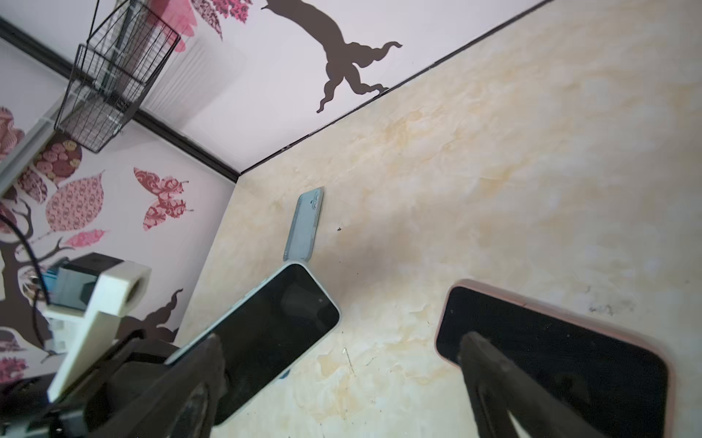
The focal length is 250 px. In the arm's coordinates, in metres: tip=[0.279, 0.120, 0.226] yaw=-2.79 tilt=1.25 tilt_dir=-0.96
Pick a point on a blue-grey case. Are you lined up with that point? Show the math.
Blue-grey case: pixel (305, 227)
Going straight down, the gripper lands at: (484, 390)
Gap right in the picture ≈ -0.242 m
Gap up in the picture ≈ 0.272 m
Picture right, in the arm's axes = (cos(yaw), sin(yaw)) = (cos(-2.79), sin(-2.79)) = (-0.939, -0.344)
Picture up, in the arm's axes = (-sin(yaw), cos(yaw)) = (0.344, -0.939)
Move = gap right × picture right + gap up × picture up = -0.242 × (-0.939, -0.344) + 0.272 × (0.344, -0.939) = (0.321, -0.172) m
New position = tip + move = (0.279, 0.120) + (0.321, -0.172) = (0.600, -0.052) m
Distance to move = √(0.321² + (-0.172)²) = 0.364 m
Lined up (within 0.02 m)? 0.364 ≥ 0.02, so no
